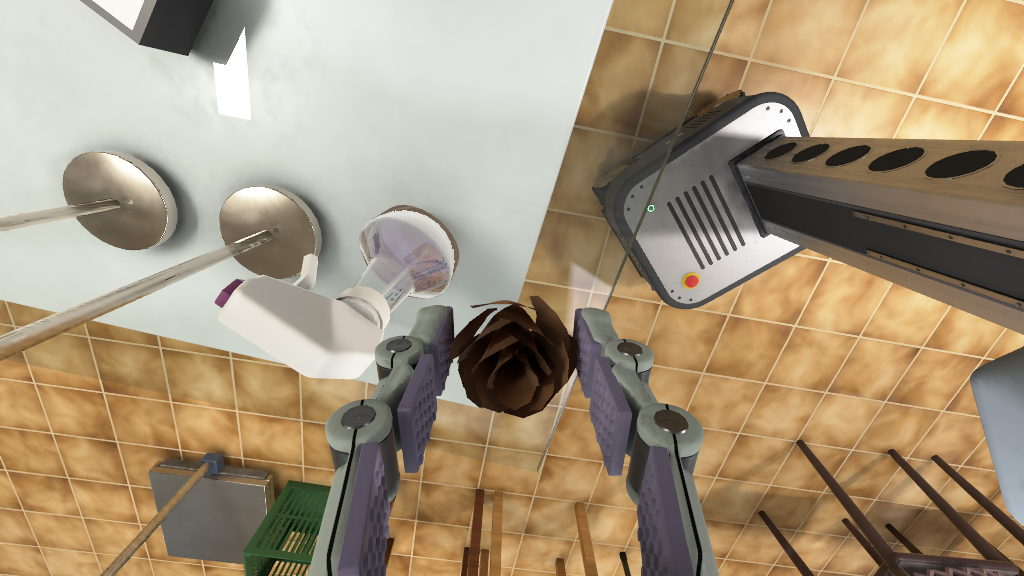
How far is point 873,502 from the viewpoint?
1667mm

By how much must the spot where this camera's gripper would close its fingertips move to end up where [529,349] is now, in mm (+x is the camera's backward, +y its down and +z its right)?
(-18, 1, 7)

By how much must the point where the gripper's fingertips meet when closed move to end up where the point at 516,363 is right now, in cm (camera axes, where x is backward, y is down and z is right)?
(-0.9, 0.5, 0.1)

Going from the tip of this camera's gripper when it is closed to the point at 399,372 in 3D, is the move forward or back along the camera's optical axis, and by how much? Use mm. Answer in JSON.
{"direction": "back", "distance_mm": 28}

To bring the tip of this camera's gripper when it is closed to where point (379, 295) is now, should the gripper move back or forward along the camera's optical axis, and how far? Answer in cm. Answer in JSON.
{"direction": "forward", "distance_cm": 10.4}

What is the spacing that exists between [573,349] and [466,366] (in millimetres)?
41

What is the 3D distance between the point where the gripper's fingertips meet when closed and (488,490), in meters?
1.727

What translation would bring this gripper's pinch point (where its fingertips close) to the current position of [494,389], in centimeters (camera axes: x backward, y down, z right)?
(-0.2, 1.3, -0.7)

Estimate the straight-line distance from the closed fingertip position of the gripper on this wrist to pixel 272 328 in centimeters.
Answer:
12.2

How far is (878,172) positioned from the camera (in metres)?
0.556

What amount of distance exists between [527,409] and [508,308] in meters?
0.040

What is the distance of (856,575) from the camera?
6.093 feet

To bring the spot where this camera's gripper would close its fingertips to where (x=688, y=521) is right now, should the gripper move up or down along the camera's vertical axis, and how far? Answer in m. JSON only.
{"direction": "down", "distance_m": 0.018}

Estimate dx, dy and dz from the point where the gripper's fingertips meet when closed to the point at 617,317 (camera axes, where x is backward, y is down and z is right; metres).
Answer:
(-1.184, 0.078, 0.366)

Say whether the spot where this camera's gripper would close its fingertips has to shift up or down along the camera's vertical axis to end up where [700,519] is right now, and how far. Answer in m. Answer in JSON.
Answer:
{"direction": "down", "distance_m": 0.022}

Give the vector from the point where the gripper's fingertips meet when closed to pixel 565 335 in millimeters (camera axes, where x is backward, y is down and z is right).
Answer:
(-2, -7, 19)

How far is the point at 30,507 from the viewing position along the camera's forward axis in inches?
66.02

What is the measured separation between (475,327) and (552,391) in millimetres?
43

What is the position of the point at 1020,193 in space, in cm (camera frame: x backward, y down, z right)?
(-39.8, -9.9, 53.2)

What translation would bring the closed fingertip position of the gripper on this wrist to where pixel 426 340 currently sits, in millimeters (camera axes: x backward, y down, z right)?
(14, -7, -29)
